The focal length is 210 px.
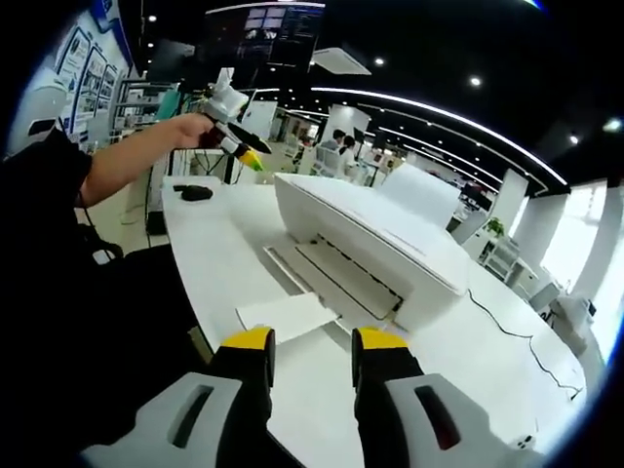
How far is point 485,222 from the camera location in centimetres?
89.2

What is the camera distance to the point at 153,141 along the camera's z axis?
0.268 metres

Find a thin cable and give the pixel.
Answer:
(505,331)

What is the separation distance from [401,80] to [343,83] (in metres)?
1.447

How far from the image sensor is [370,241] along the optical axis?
28.5cm

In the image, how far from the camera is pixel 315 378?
211 mm

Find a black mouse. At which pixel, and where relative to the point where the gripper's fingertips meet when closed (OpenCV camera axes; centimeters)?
[195,192], offset (-35.5, -18.3, 39.1)

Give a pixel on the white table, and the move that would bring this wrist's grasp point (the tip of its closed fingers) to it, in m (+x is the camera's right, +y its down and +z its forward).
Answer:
(210, 258), offset (-0.202, -0.014, 0.217)

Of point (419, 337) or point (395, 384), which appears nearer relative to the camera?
point (395, 384)

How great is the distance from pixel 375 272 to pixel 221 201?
0.478 meters

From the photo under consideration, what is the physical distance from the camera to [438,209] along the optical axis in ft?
1.565

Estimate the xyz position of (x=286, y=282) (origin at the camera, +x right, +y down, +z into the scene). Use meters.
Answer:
(-0.049, 0.082, 0.361)

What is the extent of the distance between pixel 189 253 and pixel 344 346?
0.318 m

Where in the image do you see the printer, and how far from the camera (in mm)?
(366, 239), 291 mm

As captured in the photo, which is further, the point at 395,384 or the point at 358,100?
the point at 358,100

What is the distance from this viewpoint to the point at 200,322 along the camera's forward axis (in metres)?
0.229

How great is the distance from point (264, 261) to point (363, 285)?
0.196 m

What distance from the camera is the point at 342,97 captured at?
448.2cm

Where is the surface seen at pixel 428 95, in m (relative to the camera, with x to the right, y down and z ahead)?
(2.214, -2.720, 2.773)

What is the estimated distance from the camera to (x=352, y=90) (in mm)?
3746

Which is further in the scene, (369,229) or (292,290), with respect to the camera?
(292,290)
